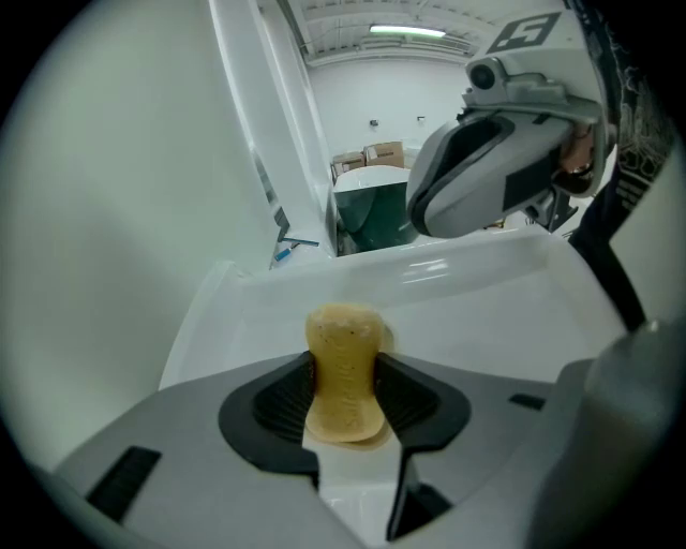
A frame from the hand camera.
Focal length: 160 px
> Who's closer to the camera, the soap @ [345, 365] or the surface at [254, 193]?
soap @ [345, 365]
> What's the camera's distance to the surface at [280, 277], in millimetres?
187
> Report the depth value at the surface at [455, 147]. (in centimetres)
7.1
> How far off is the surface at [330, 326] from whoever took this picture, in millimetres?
92
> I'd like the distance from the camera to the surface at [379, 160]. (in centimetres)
208.6
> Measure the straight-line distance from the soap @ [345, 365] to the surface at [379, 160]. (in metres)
2.712
